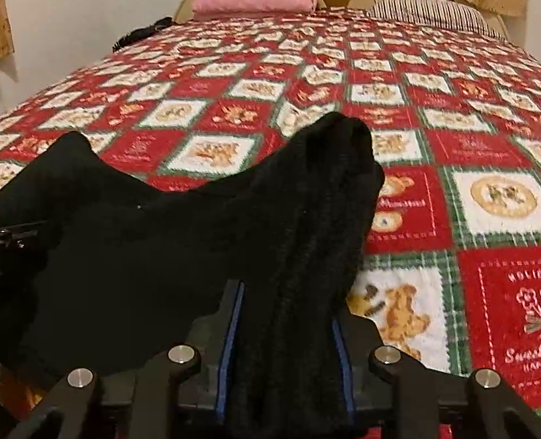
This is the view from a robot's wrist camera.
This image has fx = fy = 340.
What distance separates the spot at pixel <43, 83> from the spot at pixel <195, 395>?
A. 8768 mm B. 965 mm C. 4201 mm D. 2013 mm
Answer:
D
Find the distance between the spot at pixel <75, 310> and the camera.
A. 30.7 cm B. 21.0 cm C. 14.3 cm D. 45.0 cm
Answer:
C
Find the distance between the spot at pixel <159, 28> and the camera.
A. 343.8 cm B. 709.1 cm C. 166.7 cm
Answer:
C
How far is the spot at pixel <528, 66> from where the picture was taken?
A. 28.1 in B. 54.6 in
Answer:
A
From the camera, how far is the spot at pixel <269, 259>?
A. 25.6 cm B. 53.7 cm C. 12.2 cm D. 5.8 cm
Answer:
C
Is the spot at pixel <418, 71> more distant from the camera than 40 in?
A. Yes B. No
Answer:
B
